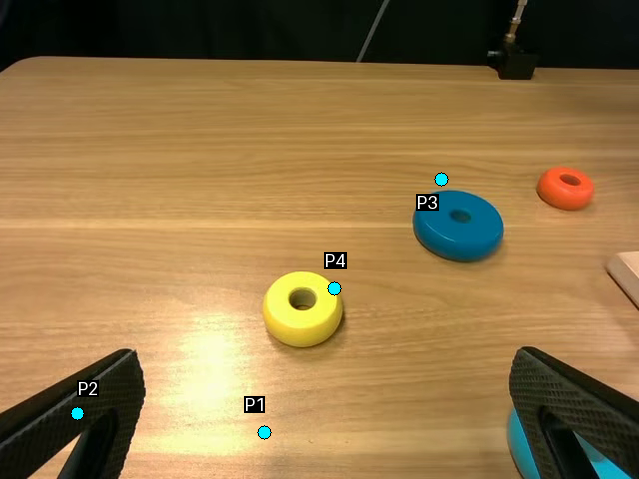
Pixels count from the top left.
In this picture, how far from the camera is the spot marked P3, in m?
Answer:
About 0.361 metres from the camera.
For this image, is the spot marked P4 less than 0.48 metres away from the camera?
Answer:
Yes
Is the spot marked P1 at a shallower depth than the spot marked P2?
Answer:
No
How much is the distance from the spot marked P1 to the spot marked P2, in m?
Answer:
Best guess: 0.151 metres.
